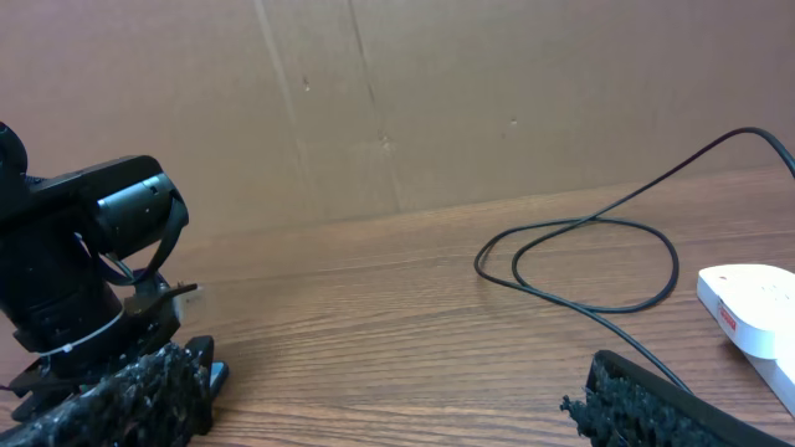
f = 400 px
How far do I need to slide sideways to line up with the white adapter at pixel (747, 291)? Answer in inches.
10.0 in to the right
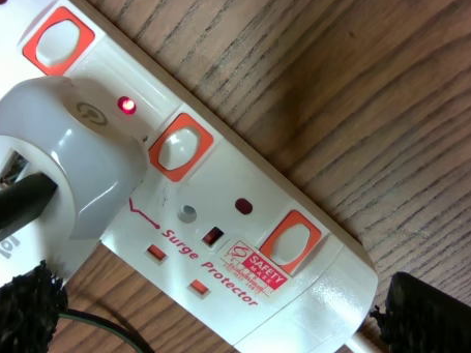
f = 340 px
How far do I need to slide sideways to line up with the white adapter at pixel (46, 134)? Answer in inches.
1.8 in to the left
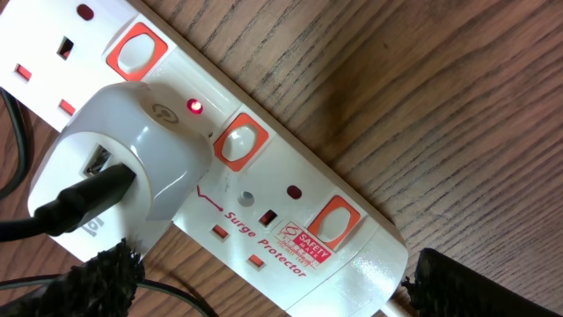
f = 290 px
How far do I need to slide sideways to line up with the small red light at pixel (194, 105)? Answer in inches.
1.3 in to the left
